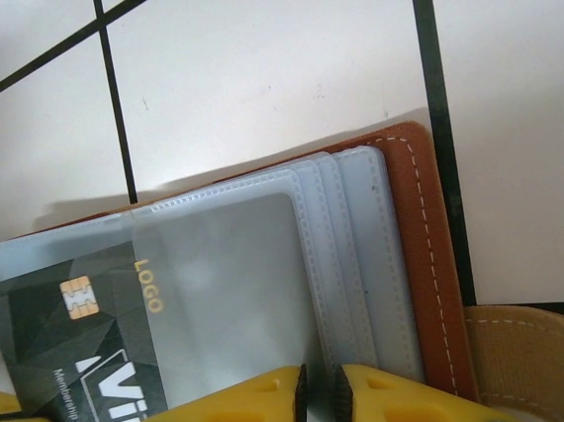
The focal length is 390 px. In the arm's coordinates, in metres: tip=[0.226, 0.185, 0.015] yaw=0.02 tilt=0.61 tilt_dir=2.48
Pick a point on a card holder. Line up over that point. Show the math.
Card holder: at (435, 287)
Where the gripper would land: (324, 385)
Offset right in the picture ≈ 0.026 m
Offset up in the picture ≈ 0.025 m
Picture right, in the arm's axes = (cos(yaw), sin(yaw)) = (cos(0.02), sin(0.02)) = (1.000, 0.020)
Picture up, in the arm's axes = (-sin(yaw), cos(yaw)) = (-0.020, 1.000)
Move = offset right * picture right + offset up * picture up = 0.026 * (1.000, 0.020) + 0.025 * (-0.020, 1.000) = (0.025, 0.026) m
New position = tip + move = (0.226, 0.185) + (0.025, 0.026) = (0.251, 0.211) m
Length of the move = sqrt(0.025^2 + 0.026^2) = 0.036 m
Already lined up (within 0.02 m)? 0.036 >= 0.02, so no
